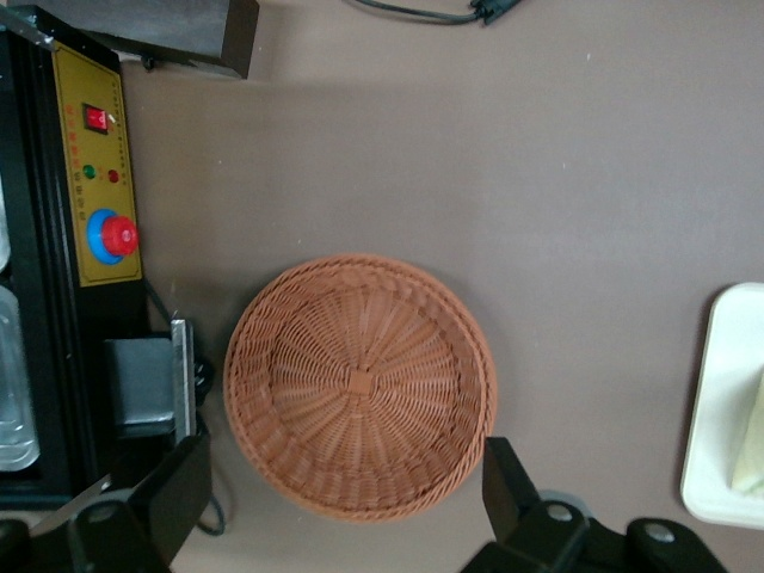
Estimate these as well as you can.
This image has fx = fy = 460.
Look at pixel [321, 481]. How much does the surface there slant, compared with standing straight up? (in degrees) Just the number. 37
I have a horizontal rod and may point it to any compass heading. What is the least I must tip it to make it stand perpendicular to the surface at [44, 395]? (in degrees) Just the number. 84
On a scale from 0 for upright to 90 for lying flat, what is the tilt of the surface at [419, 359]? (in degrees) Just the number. 88
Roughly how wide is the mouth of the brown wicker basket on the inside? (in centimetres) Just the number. 27
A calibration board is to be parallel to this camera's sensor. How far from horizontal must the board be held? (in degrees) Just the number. 9
